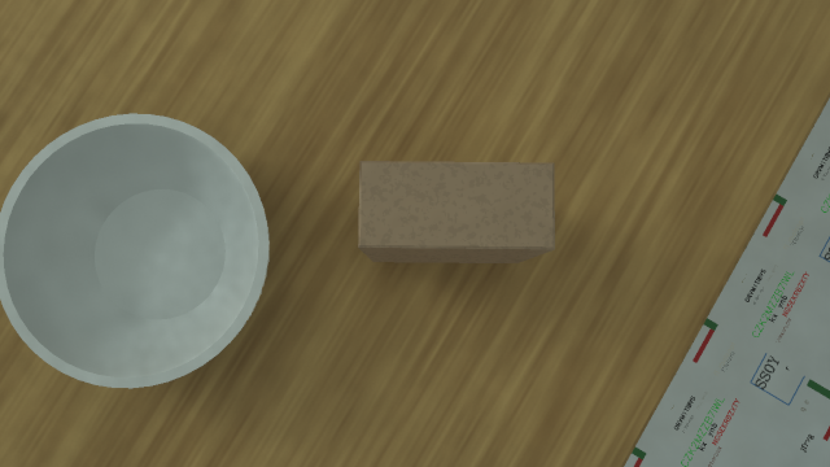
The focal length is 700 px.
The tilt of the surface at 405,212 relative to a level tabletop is 0 degrees.
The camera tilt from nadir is 6 degrees.
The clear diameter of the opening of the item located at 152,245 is 98 mm.
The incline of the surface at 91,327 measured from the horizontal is 48 degrees.
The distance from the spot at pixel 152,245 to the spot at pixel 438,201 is 144 mm.
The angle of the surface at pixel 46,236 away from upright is 37 degrees.
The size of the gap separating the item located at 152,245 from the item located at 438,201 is 38 mm.
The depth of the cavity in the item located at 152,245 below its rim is 31 mm.
